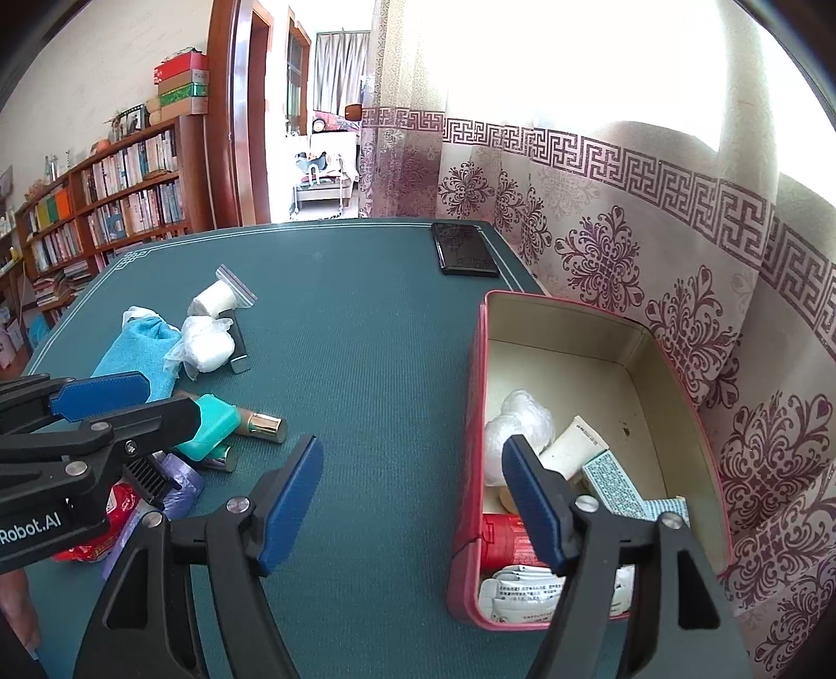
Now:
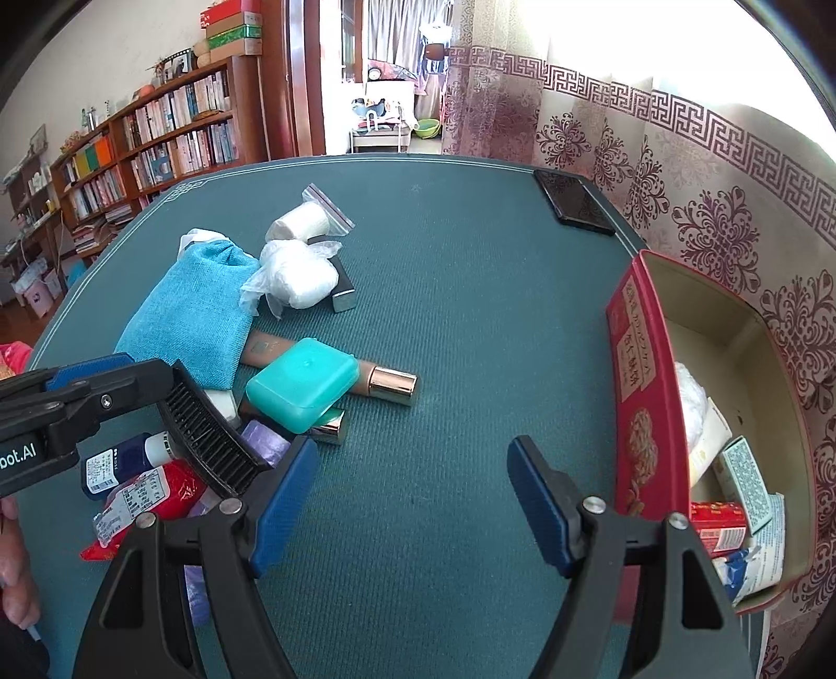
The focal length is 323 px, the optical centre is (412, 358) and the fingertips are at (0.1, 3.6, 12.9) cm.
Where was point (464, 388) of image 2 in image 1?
[324, 426]
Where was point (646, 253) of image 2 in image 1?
[494, 294]
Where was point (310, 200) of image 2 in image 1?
[221, 279]
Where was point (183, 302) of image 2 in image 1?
[123, 368]
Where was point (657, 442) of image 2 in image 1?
[471, 465]
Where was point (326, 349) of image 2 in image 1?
[216, 401]
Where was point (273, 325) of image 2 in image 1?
[189, 384]
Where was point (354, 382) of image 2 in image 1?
[237, 425]
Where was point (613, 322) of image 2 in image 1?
[469, 359]
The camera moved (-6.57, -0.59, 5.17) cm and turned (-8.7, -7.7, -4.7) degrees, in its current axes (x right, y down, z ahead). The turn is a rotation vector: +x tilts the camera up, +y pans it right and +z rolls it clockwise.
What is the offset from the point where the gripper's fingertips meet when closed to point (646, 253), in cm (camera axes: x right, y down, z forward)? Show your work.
In image 1: (494, 294)
Lens distortion: too large to triangulate
Depth by eye ≈ 18.5 cm
Right of the camera ≈ 17.5 cm
Down from the camera ≈ -7.8 cm
Offset = (right, down, depth) − fingertips = (17.5, -7.8, 18.5) − (0.1, 3.6, 12.9) = (17.4, -11.4, 5.6) cm
Between the fingers? no
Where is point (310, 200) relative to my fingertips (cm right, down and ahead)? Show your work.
In image 1: (221, 279)
Lens distortion: too large to triangulate
Depth by eye ≈ 25.6 cm
Right of the camera ≈ -9.2 cm
Down from the camera ≈ -14.2 cm
Offset = (right, down, depth) − fingertips = (-9.2, -14.2, 25.6) − (0.1, 3.6, 12.9) = (-9.3, -17.8, 12.7) cm
Between the fingers? no
